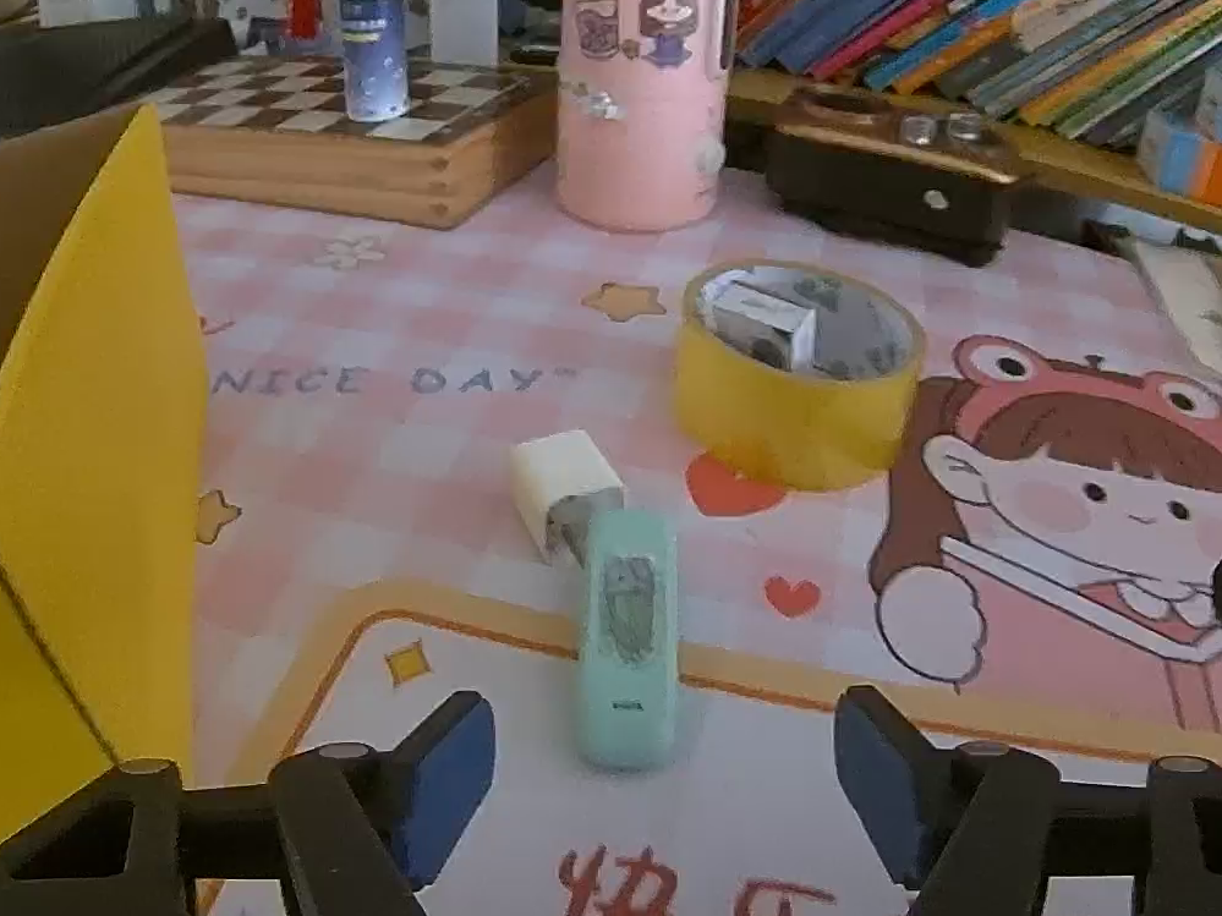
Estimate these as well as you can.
- A rope from the camera is just long enough to reach the black sharpener. Would it reach the yellow tape roll too?
- Yes.
- Because of the black sharpener, which side of the frame is the safe lane, left or right?
- Left.
- With pixel x increasing to the right, is the yellow tape roll's x-coordinate minus the image centre's x negative or positive?
- Positive.
- Which way, left or right, is the correct direction to pan the camera to centre the black sharpener?
- Right.
- If the goal is to get the spray bottle at [371, 18] farther from the photo's vertical midline, should I tap its right or left side?
- Right.
- If a sheet slid horizontally across the camera's lens and covered the spray bottle at [371, 18] before the yellow tape roll, which side did it come in from, right or left?
- Left.
